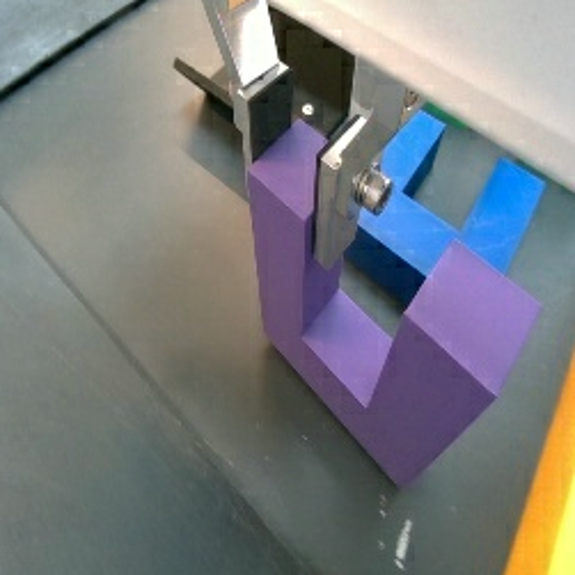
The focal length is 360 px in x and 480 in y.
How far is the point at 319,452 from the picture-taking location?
0.642ft

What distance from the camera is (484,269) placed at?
0.116 meters

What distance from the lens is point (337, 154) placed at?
4.37 inches

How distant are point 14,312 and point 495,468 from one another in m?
0.268

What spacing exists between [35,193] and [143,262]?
0.113m

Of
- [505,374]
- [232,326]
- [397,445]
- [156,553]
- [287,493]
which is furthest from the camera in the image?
[232,326]

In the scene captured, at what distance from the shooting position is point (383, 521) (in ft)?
0.595

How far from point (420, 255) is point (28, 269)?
0.801 feet

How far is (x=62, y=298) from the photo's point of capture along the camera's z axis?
0.219m

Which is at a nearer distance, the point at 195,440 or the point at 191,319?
the point at 195,440

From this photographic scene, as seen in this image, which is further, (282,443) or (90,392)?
(282,443)

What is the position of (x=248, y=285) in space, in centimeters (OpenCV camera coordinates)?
(-2.6, -0.1, 24.1)

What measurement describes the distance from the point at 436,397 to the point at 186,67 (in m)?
0.267

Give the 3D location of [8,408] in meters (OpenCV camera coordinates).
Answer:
(-0.120, 0.039, 0.150)

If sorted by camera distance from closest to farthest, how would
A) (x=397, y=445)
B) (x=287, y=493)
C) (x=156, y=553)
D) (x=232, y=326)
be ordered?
(x=156, y=553)
(x=397, y=445)
(x=287, y=493)
(x=232, y=326)

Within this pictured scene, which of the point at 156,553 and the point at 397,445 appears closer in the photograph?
the point at 156,553

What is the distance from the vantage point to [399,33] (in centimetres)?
6.9

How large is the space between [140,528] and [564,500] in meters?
0.177

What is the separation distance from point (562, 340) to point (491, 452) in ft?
0.253

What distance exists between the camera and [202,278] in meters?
0.244

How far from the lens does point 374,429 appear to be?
0.168 metres

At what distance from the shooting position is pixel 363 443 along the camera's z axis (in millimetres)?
185

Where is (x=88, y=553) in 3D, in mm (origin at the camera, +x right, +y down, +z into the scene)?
(-71, 72, 125)
